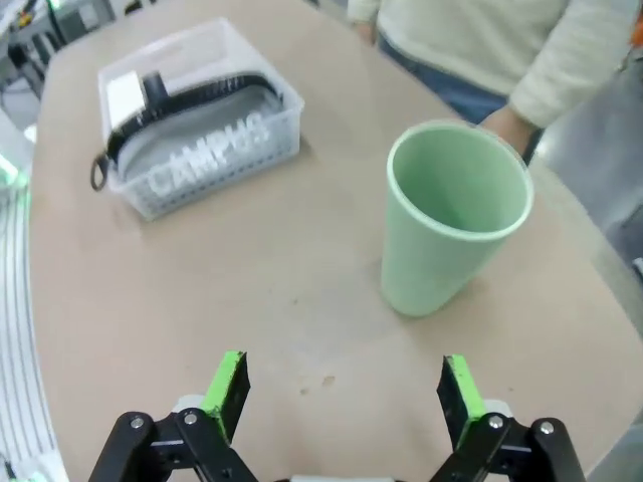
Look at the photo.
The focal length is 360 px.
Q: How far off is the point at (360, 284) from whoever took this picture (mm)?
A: 333 millimetres.
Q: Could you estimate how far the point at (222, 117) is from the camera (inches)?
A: 14.1 inches.
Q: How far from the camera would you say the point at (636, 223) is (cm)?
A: 118.8 centimetres.
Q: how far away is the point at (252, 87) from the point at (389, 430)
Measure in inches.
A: 14.0 inches.
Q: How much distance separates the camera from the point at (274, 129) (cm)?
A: 36.0 centimetres.
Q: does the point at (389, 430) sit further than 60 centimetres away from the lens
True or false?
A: False.
